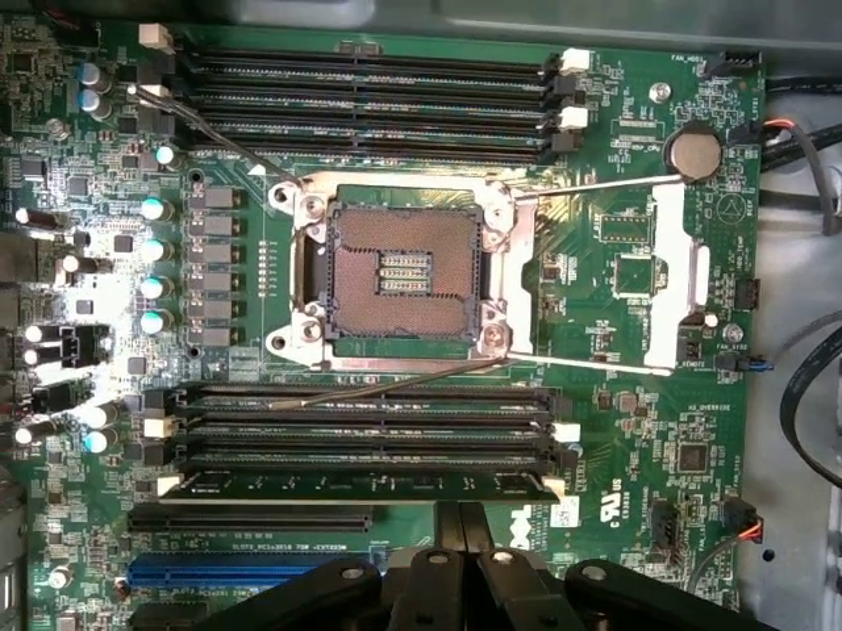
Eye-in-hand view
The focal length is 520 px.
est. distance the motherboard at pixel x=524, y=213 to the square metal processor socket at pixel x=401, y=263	50 mm.
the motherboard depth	193 mm.
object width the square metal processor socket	58 mm.
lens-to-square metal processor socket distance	201 mm.
